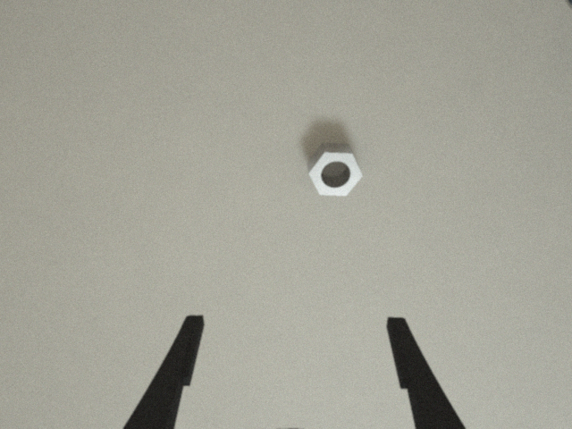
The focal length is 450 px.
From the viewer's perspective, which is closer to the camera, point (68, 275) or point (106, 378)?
point (68, 275)

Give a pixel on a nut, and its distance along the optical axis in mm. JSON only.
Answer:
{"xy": [337, 181], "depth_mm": 317}

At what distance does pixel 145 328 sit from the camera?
39.8 cm

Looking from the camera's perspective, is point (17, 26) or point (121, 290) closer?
point (17, 26)

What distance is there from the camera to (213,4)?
263mm

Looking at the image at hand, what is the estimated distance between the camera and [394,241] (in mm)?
357

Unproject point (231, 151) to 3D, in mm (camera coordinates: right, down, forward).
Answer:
(-38, -44, 312)

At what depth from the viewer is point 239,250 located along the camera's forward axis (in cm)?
35.7

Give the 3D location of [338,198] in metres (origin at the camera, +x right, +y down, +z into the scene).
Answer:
(0.039, -0.012, 0.335)

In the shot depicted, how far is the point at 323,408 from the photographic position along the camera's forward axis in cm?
46.6

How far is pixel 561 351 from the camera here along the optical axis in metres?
0.431

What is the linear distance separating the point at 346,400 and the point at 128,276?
10.03 inches

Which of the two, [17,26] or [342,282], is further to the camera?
[342,282]

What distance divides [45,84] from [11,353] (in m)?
0.262

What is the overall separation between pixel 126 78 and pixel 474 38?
0.717 feet

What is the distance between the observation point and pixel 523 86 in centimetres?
29.4

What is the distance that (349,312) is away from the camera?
39.5 cm

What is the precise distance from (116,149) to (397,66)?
0.640ft
